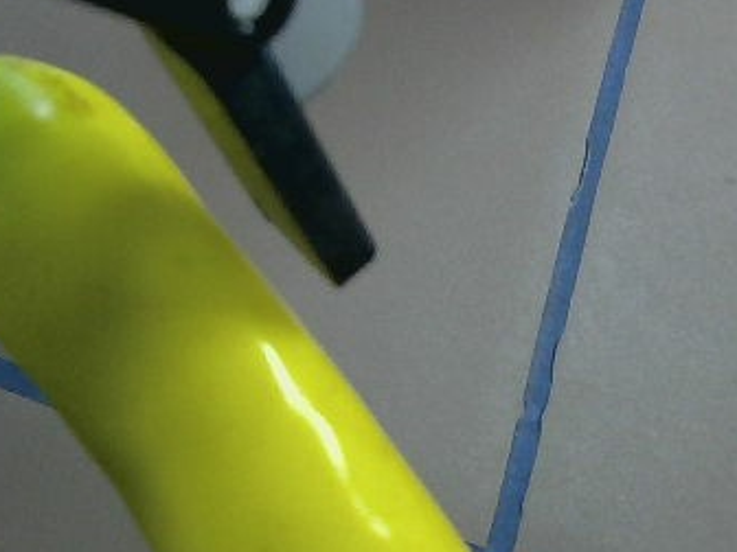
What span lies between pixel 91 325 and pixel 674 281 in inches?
13.30

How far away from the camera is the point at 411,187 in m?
0.420

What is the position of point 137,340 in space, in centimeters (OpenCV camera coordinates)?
(-3.0, 0.8, 13.1)

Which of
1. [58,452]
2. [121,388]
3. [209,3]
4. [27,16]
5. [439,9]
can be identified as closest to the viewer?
[209,3]

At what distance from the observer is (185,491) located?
0.417 ft

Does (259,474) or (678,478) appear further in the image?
(678,478)

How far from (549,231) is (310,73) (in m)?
0.293

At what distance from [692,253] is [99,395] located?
0.350m

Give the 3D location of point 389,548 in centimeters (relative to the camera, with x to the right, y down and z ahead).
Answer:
(0.3, 3.4, 12.4)

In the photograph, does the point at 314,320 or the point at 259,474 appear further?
the point at 314,320

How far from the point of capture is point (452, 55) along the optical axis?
1.494ft

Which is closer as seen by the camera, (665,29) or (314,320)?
(314,320)

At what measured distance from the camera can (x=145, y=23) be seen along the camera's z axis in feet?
0.356

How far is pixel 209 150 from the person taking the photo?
0.406 m

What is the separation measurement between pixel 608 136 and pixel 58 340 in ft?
1.179

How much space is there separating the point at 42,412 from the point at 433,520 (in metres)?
0.245

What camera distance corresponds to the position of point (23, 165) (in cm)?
13.6

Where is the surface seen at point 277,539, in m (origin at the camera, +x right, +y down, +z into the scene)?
(-0.011, 0.032, 0.123)

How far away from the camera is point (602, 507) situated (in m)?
0.376

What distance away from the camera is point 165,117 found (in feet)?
1.341

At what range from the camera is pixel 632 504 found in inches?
14.92

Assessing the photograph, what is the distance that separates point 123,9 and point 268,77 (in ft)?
0.079

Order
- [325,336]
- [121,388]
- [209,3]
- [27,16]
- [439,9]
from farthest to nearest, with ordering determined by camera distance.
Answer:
[439,9] > [27,16] > [325,336] > [121,388] > [209,3]
